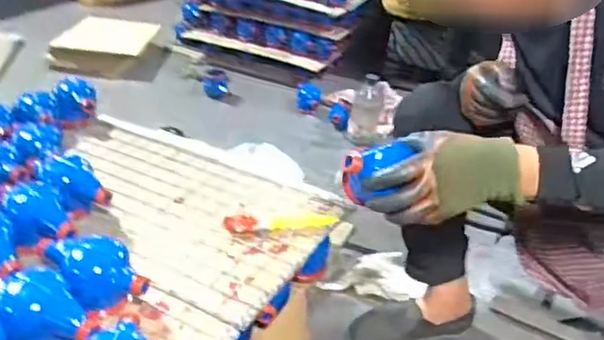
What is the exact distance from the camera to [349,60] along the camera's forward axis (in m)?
2.445

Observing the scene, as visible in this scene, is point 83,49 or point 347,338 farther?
point 83,49

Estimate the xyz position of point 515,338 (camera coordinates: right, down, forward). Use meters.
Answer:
(0.435, 0.344, 1.210)

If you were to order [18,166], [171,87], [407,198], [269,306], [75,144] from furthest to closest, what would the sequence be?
[171,87]
[75,144]
[18,166]
[269,306]
[407,198]

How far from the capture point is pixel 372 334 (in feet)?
3.741

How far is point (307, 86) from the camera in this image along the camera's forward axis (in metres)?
2.119

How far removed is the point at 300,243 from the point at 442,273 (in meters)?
0.356

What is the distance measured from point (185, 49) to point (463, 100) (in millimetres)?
1646

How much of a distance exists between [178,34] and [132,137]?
4.238 ft

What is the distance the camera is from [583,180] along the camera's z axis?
2.314ft

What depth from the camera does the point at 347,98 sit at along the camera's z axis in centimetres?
195.9

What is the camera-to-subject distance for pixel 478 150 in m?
0.711

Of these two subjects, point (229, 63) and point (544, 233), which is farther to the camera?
point (229, 63)

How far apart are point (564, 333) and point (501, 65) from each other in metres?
0.597

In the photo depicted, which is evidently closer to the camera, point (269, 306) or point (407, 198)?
point (407, 198)

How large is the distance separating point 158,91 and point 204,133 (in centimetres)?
26.5

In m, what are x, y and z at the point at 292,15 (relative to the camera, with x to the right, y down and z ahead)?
(-0.038, -0.607, 2.328)

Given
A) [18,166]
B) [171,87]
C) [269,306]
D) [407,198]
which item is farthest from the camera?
[171,87]

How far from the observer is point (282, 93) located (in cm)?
211.6

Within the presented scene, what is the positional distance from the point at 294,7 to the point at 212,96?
1.684 feet

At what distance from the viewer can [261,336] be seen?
0.827 meters

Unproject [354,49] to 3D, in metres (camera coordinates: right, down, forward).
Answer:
(0.211, -0.487, 2.408)

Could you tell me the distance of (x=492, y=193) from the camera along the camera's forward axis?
72.5 cm
